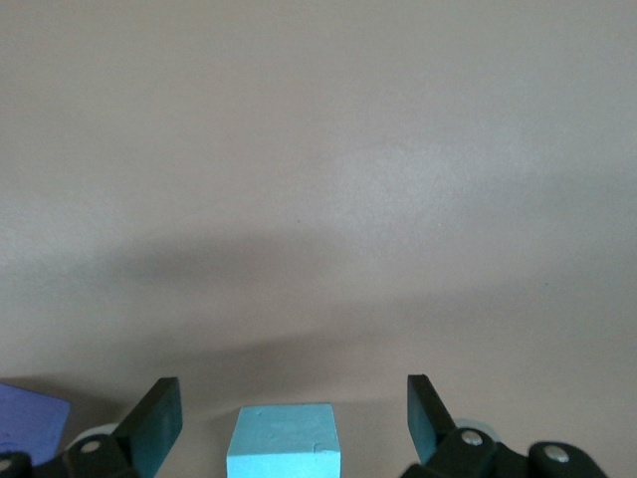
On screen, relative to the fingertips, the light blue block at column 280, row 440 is lower.
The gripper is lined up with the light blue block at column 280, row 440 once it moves 12 millimetres to the left and 62 millimetres down.
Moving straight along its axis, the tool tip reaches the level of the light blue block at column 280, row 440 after 51 millimetres.
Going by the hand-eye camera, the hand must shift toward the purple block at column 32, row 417 down.
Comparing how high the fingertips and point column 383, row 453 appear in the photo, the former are higher.
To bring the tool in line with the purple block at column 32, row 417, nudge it left.
